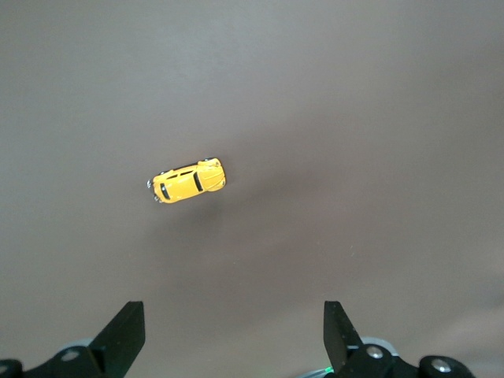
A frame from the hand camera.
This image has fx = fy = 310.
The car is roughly 0.045 m across.
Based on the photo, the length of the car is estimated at 0.110 m.
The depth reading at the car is 0.433 m.
